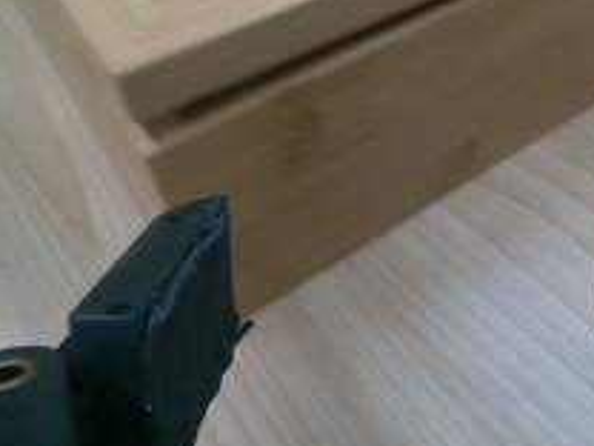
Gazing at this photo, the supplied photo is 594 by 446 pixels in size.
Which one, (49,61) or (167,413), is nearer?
(167,413)

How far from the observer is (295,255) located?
0.543ft

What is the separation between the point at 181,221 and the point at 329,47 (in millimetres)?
52

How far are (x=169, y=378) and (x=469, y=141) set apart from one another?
0.129m

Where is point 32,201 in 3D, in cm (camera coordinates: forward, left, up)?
(20.4, 8.2, 0.7)

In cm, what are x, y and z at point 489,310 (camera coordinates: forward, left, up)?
(16.9, -5.4, -2.4)

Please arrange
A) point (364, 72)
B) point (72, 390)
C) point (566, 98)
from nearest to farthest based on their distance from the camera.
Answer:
point (72, 390) < point (364, 72) < point (566, 98)

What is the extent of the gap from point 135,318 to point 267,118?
0.063m

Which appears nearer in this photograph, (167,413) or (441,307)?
(167,413)

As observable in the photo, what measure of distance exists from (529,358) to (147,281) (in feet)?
0.394

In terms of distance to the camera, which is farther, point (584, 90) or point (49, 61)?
point (49, 61)

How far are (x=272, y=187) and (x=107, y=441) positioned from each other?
76mm

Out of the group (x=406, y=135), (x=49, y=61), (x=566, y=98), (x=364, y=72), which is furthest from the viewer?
(x=49, y=61)

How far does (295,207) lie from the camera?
150 mm

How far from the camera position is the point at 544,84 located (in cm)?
17.6

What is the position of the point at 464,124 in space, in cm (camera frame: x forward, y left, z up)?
(16.6, -4.6, 2.7)

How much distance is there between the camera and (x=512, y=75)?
0.161 metres

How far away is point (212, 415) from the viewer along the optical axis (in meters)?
0.161

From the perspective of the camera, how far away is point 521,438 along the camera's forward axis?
0.150m

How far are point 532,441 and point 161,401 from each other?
113 millimetres

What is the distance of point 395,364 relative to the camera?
16.3 centimetres

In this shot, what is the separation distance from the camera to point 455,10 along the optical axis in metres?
0.129

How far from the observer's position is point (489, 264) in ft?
0.581
